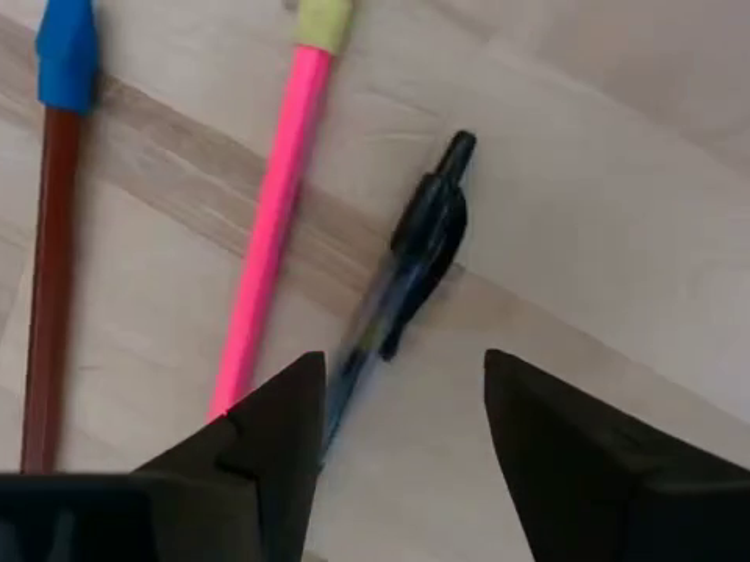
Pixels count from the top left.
<question>To aim straight at the pink pencil seen at <263, 217>, how far up or down in the gripper's frame should the gripper travel? [cm]</question>
<answer>up by 3.0 cm</answer>
<question>Where in the image do you see the black pen, and how far from the camera (in cm)?</question>
<answer><400, 289>, 11.5 cm</answer>
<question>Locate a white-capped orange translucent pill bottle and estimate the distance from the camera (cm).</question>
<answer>not visible</answer>
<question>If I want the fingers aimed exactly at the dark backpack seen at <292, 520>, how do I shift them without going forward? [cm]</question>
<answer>not in the image</answer>
